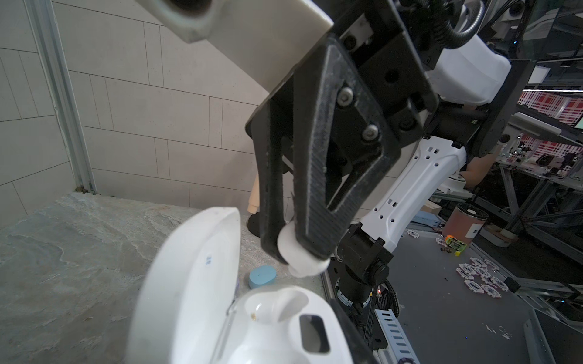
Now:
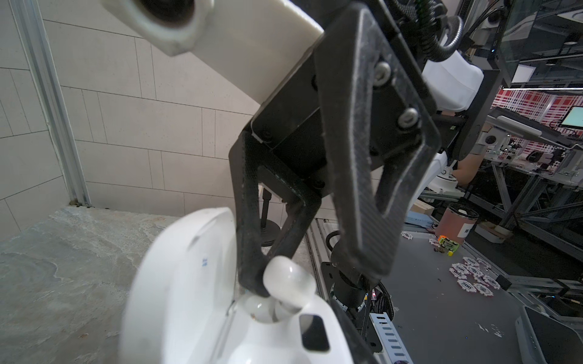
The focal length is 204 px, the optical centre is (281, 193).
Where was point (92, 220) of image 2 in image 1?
[98, 207]
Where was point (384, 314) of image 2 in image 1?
[390, 311]
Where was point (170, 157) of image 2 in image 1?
[177, 146]
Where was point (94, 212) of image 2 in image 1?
[100, 199]
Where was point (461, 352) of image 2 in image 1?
[467, 352]
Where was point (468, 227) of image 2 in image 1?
[476, 227]
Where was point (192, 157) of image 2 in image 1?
[198, 147]
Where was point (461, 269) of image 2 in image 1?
[468, 269]
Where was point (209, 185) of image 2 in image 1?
[215, 176]
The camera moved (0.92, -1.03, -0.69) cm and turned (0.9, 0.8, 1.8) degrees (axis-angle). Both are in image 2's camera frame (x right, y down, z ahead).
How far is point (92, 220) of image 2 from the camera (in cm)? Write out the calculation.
Match in image 1: (98, 207)
Lens distortion: small
Corrected for the turn = (98, 207) rotated by (-0.9, -0.8, -1.8) degrees = (93, 216)
Parallax in y = 216 - 220 = -4 px, too small to triangulate
Estimated depth ≈ 56.1 cm
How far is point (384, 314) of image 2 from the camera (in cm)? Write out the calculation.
Match in image 1: (390, 311)
Lens distortion: small, but non-square pixels can throw off triangulation
Estimated depth ≈ 43.5 cm
